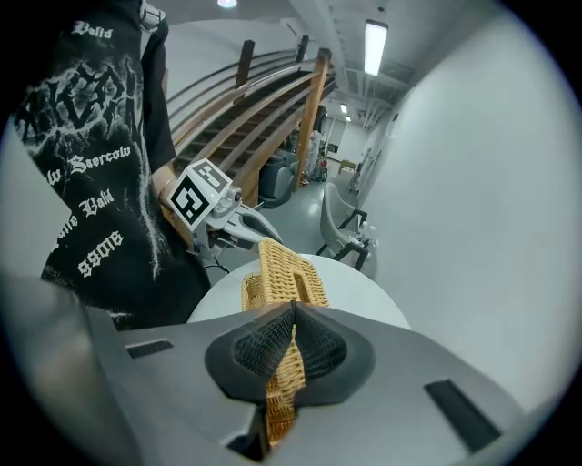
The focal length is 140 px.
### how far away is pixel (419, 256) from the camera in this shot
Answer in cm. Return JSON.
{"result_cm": 51.5}

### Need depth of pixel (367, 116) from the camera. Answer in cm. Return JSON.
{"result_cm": 316.1}

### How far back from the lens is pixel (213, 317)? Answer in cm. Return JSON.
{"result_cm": 23.4}

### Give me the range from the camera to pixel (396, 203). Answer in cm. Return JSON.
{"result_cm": 100.4}

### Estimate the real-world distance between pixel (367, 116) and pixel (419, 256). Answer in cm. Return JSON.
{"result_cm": 482.6}

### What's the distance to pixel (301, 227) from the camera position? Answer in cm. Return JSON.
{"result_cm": 188.3}

